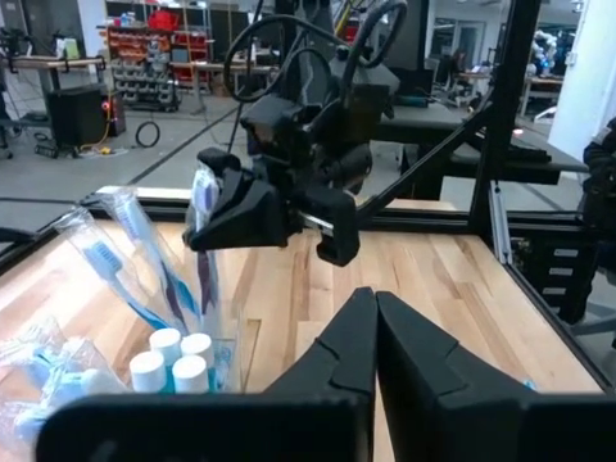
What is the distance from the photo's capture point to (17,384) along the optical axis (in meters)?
0.403

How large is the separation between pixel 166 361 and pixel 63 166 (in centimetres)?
403.2

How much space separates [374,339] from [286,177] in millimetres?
289

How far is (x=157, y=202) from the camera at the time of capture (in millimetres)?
804

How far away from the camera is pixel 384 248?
686mm

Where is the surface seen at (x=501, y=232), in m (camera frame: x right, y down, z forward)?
(0.327, 0.003, 0.681)

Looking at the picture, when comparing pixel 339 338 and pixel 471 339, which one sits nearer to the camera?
pixel 339 338

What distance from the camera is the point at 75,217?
0.331m

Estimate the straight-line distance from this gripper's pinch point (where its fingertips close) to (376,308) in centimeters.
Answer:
1.7

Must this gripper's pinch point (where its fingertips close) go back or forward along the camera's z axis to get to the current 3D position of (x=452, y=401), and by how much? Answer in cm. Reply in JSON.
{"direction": "back", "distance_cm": 5.4}

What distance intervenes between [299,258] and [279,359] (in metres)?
0.230

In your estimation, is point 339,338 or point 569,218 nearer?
point 339,338

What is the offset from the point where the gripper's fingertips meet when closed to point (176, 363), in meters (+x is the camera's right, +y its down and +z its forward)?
(-0.109, 0.073, 0.187)

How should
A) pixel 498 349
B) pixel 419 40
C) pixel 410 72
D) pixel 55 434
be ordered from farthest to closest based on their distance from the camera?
1. pixel 410 72
2. pixel 419 40
3. pixel 498 349
4. pixel 55 434

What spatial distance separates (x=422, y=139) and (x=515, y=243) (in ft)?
1.313

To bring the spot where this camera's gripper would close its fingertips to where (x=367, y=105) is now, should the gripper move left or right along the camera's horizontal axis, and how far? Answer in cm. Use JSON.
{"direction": "right", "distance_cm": 3.5}

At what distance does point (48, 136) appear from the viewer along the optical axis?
13.580 feet

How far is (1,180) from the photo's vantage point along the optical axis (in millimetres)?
3346

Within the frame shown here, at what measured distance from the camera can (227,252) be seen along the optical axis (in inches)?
26.10

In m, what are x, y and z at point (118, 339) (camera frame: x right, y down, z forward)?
(-0.206, 0.119, 0.466)

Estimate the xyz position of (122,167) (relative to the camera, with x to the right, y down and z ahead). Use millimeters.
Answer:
(-1625, -559, 3769)

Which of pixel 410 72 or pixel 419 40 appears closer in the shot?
pixel 419 40

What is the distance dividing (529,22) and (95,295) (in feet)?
2.381

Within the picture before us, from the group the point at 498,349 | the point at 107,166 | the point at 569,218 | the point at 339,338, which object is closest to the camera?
the point at 339,338

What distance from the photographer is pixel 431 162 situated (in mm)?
713

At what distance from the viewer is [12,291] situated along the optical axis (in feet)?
1.787

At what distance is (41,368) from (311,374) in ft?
0.488
